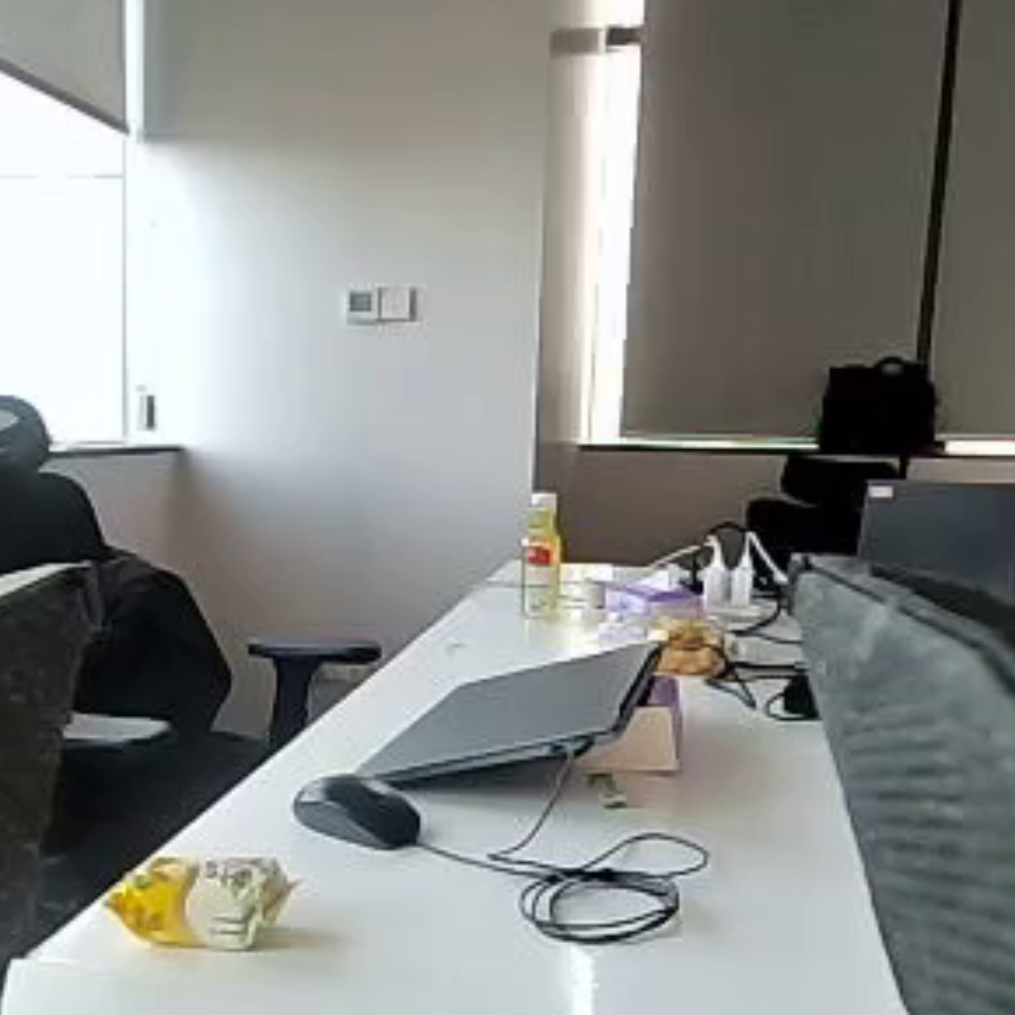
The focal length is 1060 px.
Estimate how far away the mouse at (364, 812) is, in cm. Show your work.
Physical span ≈ 9.6 cm
Edges: (300, 791), (420, 831)
Span in the image = √((420 - 300)² + (831 - 791)²) = 126 px
Depth = focal length · physical span / span in the image = 1060 · 9.6 / 126 = 80.8 cm
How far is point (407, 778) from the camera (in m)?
0.876
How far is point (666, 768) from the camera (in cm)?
93.1
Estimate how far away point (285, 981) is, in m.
0.586
